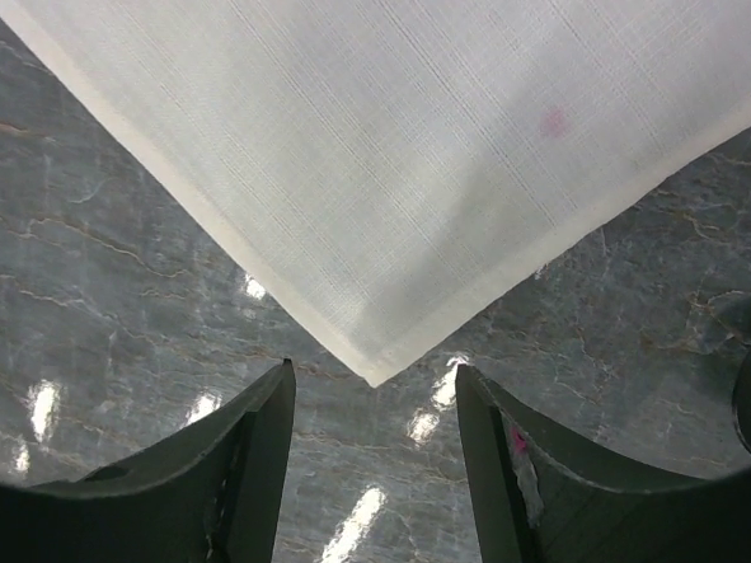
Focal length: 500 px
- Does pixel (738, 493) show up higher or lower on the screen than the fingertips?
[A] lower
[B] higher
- A
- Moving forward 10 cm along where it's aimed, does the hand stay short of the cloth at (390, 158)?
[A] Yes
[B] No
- B
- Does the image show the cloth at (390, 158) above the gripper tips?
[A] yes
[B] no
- A
